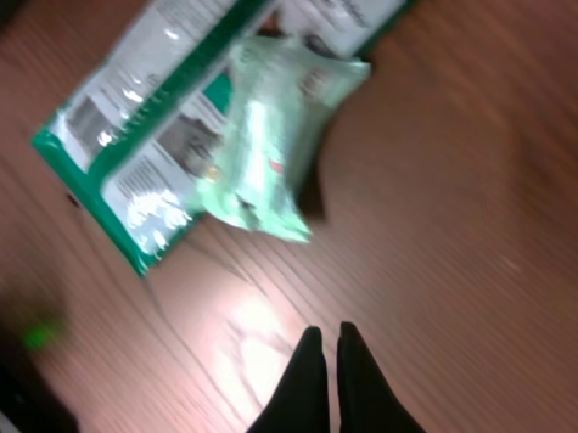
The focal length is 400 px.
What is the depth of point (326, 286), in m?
0.272
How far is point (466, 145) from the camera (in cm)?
24.8
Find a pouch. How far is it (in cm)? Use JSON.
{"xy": [270, 141], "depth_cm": 23.5}
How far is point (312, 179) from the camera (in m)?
0.270
